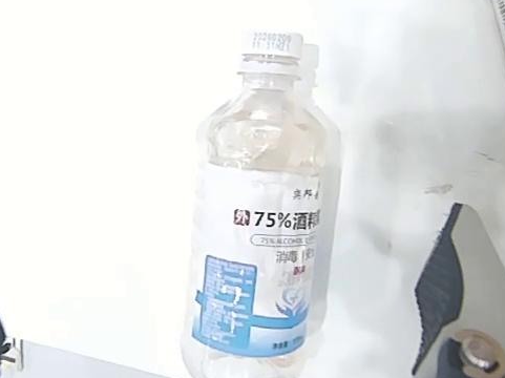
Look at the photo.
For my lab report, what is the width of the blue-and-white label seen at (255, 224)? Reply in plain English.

The width of the blue-and-white label seen at (255, 224) is 2.2 in.

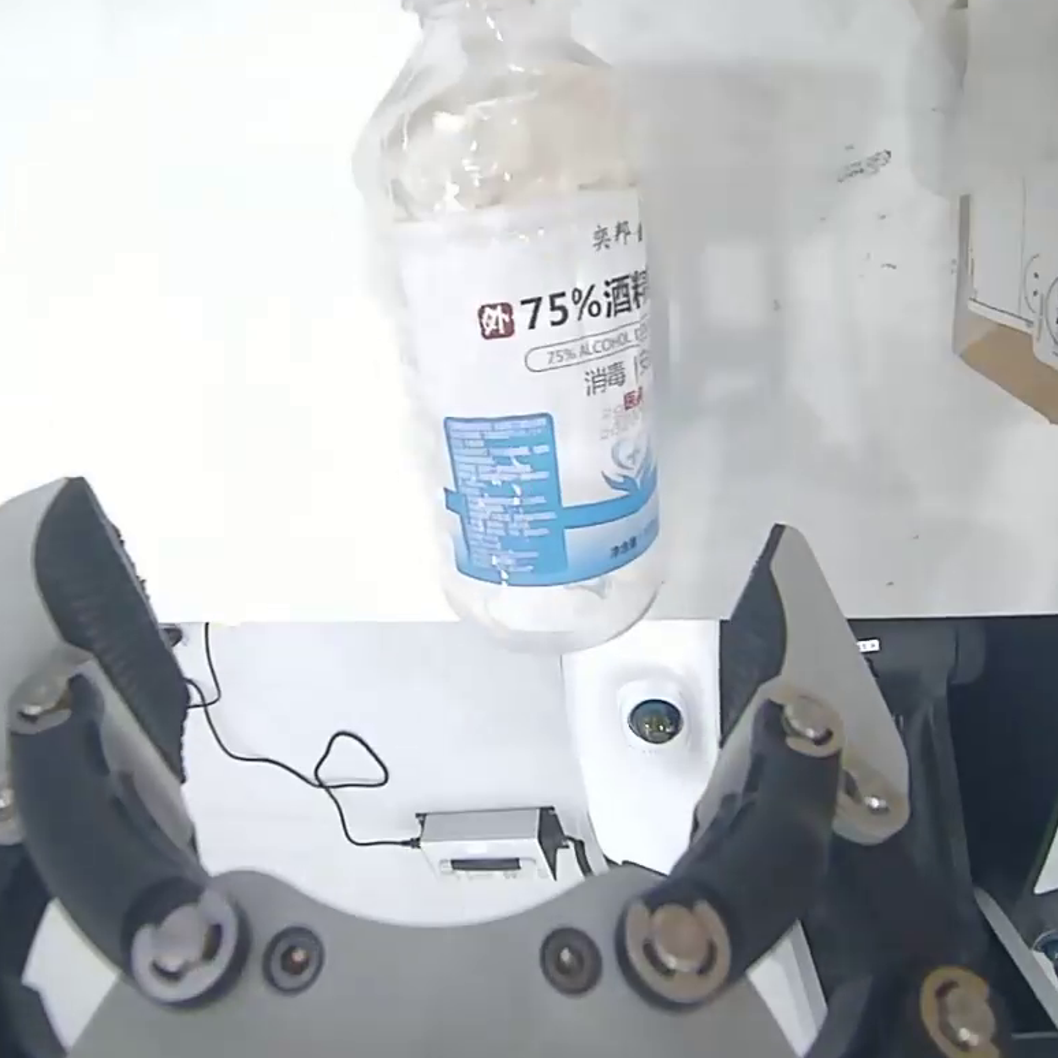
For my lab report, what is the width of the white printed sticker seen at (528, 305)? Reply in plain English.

The width of the white printed sticker seen at (528, 305) is 2.1 in.

